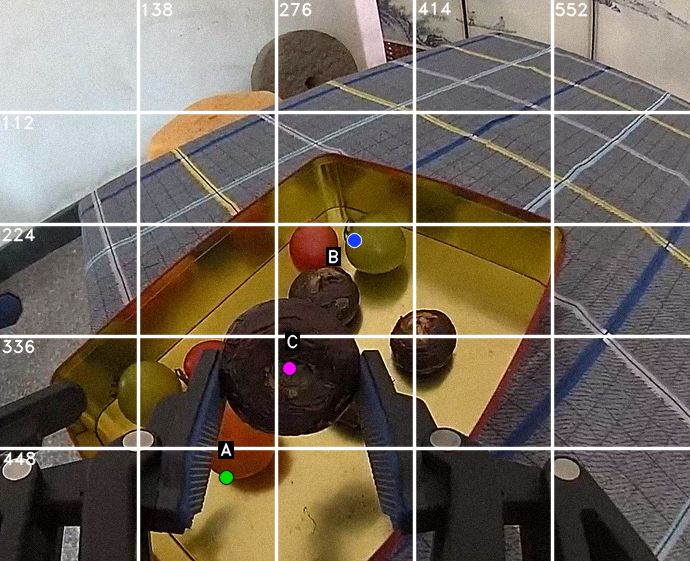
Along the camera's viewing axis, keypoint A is 17.2 centimeters out.
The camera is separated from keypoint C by 11.1 centimeters.
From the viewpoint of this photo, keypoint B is 24.7 centimeters away.
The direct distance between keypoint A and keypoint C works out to 9.9 centimeters.
